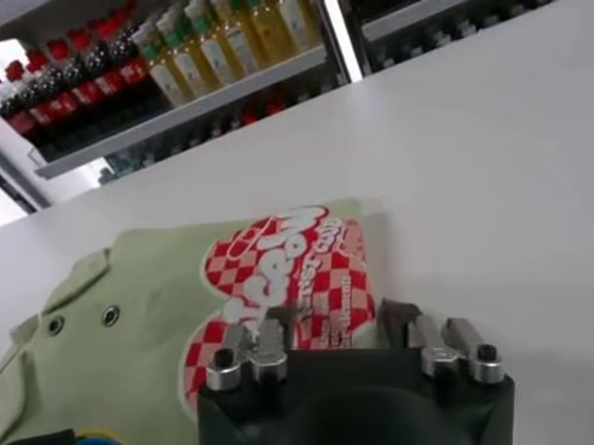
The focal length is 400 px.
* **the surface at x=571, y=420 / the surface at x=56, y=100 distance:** 125.4 cm.
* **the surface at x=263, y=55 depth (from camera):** 101.7 cm.
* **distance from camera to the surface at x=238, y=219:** 37.9 cm.
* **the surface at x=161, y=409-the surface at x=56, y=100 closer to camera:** The surface at x=161, y=409.
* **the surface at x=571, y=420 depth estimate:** 15.3 cm.
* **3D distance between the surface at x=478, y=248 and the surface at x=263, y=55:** 91.4 cm.
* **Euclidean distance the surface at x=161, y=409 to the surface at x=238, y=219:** 18.2 cm.
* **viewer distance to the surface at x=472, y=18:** 108.6 cm.
